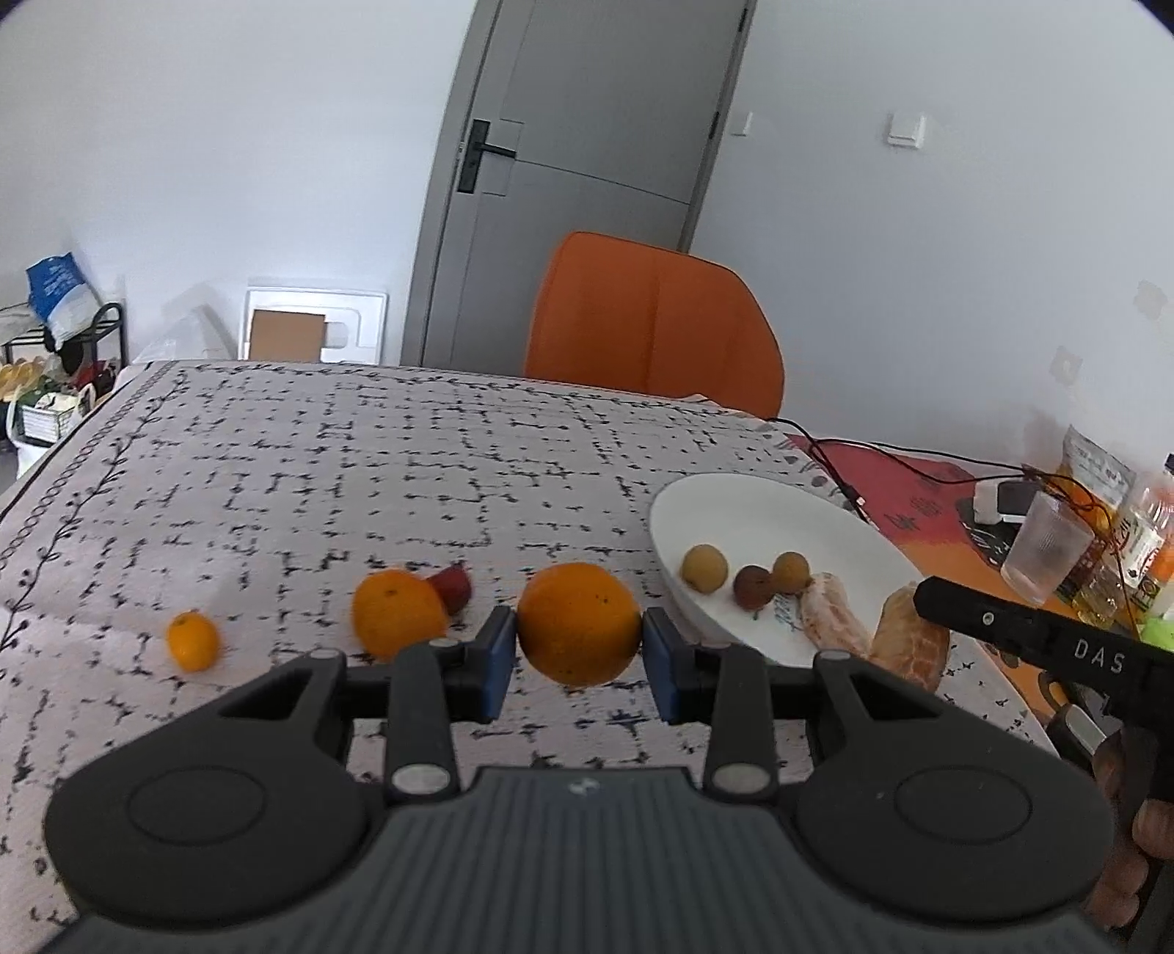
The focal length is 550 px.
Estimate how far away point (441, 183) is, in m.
1.390
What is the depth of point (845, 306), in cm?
108.6
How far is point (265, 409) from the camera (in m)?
0.376
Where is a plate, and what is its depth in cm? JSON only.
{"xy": [764, 514], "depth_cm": 37.3}
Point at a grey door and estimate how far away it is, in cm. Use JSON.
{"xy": [588, 184], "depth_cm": 152.0}
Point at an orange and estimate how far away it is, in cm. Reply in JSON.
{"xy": [578, 624], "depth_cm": 13.4}
